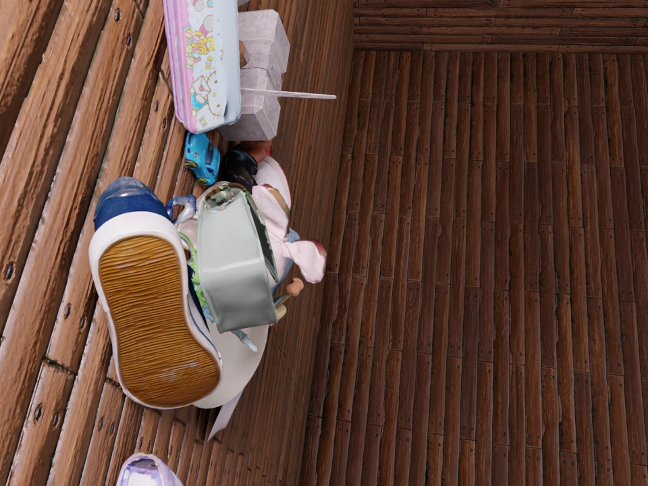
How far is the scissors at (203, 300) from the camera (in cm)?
69.0
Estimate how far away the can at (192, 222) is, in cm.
79.5
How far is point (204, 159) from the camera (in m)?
0.780
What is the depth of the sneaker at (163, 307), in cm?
61.4
